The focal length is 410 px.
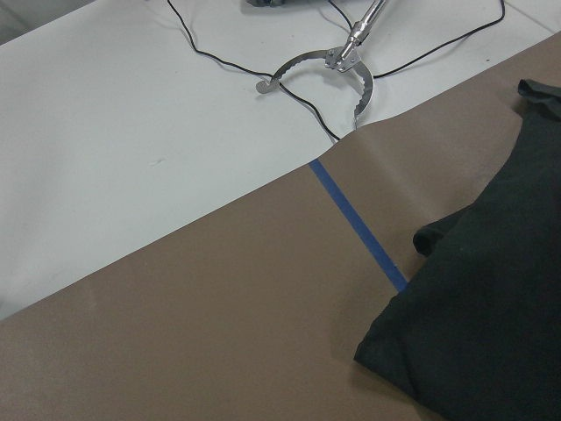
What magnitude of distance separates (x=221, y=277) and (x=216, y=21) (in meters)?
0.540

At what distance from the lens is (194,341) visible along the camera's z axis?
1.054 feet

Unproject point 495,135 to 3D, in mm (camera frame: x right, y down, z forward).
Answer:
(192, -69, 365)

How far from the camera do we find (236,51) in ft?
2.165

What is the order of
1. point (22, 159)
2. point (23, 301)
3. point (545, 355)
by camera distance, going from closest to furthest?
point (545, 355) < point (23, 301) < point (22, 159)

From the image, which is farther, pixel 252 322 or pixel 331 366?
pixel 252 322

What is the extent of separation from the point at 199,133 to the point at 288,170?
0.152 m

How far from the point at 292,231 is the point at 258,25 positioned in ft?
1.541

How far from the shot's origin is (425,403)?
269 millimetres

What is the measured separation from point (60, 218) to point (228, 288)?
333 millimetres

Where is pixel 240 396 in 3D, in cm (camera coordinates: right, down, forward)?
(-2.9, 13.2, 29.4)

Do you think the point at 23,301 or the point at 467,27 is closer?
the point at 23,301

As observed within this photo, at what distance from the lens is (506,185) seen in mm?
312

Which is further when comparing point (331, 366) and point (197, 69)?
point (197, 69)

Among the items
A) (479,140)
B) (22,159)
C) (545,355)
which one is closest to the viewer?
(545,355)

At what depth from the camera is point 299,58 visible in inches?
23.35

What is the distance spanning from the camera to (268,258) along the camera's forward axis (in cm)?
34.5

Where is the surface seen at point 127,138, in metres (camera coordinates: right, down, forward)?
(-0.227, -0.111, 0.603)

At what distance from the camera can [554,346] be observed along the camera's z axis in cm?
26.8

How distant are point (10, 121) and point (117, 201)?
30.1cm

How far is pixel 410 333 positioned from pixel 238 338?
12.8 centimetres

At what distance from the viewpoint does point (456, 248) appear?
29.2cm

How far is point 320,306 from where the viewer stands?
1.036ft
